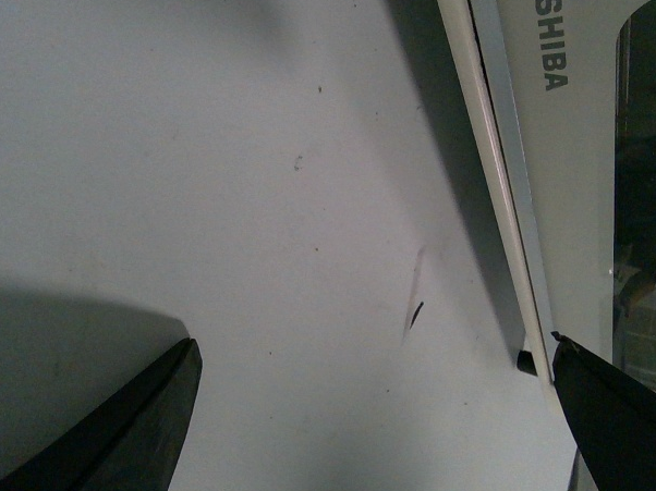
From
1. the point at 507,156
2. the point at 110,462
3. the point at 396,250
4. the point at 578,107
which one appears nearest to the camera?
the point at 110,462

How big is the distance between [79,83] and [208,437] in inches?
3.25

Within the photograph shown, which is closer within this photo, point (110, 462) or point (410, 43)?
point (110, 462)

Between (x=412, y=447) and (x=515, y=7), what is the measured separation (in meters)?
0.180

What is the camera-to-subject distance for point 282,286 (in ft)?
0.390

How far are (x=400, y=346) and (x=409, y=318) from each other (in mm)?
12

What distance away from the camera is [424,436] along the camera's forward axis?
211 millimetres

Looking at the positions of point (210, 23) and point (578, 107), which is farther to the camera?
point (578, 107)

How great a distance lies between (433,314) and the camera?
199 millimetres

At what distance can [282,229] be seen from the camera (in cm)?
11.6

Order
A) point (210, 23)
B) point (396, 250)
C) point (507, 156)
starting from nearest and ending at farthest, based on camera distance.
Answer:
point (210, 23)
point (507, 156)
point (396, 250)

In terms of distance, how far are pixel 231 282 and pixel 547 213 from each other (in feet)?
0.389

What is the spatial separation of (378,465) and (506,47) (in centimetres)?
15.8

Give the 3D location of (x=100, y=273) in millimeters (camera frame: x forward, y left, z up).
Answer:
(82, 43, -5)

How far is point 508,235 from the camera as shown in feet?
0.569

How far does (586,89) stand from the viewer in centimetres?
11.7

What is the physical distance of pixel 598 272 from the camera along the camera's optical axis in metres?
0.174

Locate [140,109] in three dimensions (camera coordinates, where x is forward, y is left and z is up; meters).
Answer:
(0.083, 0.036, 0.026)

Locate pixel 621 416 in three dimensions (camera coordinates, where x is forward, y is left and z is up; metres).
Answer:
(0.077, -0.053, -0.031)

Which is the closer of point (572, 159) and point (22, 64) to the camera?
point (22, 64)

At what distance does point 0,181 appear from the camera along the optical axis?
0.068m

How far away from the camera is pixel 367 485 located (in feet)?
0.566

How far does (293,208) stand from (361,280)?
42 millimetres
